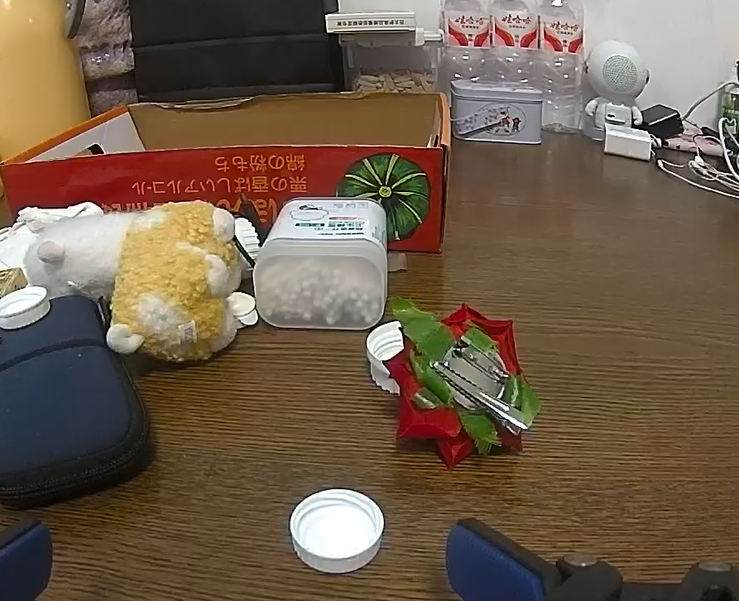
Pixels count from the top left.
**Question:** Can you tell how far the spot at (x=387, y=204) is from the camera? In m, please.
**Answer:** 0.393

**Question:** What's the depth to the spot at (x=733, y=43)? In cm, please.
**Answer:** 72.9

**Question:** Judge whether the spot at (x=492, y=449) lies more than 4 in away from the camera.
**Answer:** Yes

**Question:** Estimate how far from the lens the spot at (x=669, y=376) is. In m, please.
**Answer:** 0.288

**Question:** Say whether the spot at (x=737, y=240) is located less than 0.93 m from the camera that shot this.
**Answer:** Yes

